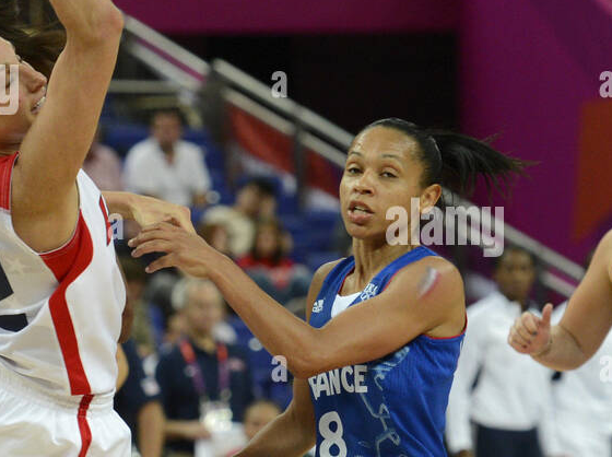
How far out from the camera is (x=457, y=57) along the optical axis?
15.2 metres

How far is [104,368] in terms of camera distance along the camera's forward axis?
3963 millimetres

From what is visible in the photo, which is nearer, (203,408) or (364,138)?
(364,138)

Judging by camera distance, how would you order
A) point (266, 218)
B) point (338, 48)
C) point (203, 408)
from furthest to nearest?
point (338, 48)
point (266, 218)
point (203, 408)

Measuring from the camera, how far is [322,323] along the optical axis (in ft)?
14.7

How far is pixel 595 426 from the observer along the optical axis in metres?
9.58

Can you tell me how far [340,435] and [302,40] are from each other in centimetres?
1198

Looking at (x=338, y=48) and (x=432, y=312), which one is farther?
(x=338, y=48)

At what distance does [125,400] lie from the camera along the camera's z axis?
24.8ft

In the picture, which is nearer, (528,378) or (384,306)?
(384,306)

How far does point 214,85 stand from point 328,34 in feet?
12.9

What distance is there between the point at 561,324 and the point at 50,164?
7.09 feet

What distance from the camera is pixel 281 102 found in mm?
12306

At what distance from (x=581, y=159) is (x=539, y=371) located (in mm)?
3231

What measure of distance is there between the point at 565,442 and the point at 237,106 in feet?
12.9

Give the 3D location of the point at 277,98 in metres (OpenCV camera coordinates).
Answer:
(-0.20, -0.92, 12.12)

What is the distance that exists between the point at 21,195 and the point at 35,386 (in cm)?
46

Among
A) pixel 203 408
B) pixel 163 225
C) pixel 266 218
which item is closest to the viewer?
pixel 163 225

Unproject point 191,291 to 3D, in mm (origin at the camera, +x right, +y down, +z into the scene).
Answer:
(-583, 323, 8774)

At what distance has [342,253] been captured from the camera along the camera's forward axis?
1060 cm

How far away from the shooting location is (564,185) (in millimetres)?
12526

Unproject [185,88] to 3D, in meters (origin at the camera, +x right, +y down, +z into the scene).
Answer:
(-0.87, -1.01, 12.41)

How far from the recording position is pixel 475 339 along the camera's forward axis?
944 centimetres
